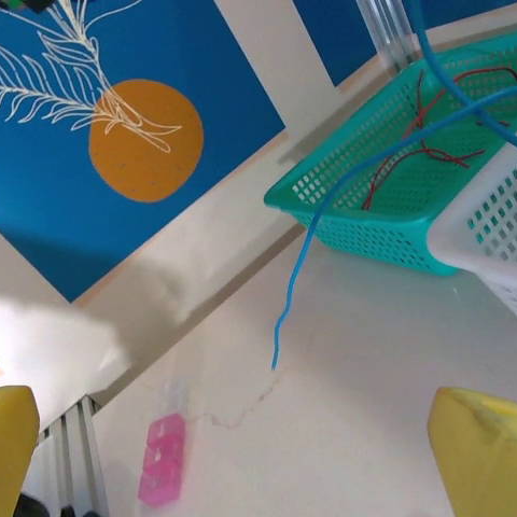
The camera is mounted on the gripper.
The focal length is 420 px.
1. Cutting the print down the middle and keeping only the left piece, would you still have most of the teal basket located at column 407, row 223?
No.
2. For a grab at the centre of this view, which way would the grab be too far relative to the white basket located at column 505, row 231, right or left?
Left.
